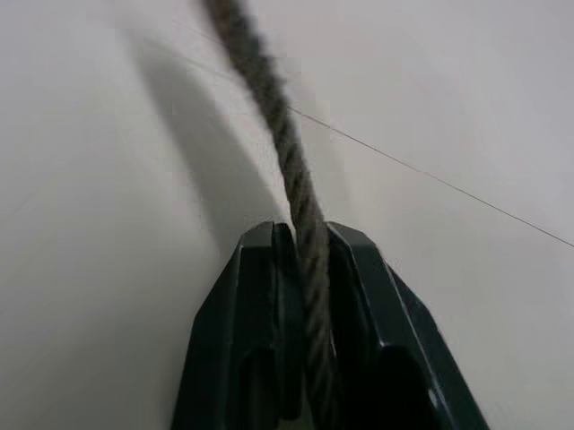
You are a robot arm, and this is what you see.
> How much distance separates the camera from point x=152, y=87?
4.6 inches.
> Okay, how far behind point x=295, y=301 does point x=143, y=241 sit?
1.0 inches.
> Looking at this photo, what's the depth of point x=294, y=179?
3.9 inches.
